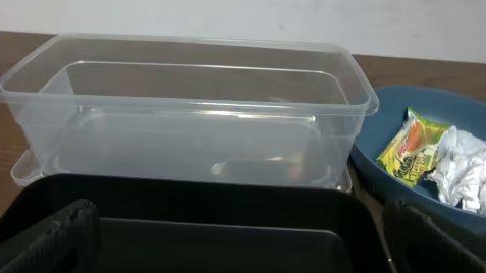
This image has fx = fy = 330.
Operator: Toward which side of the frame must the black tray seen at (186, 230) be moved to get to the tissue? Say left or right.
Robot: right
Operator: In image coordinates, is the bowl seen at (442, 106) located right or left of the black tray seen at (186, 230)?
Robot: right
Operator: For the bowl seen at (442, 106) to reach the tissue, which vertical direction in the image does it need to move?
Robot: down
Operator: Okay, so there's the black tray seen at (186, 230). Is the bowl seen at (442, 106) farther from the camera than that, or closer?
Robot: farther
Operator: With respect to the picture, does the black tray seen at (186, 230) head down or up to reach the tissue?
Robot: up
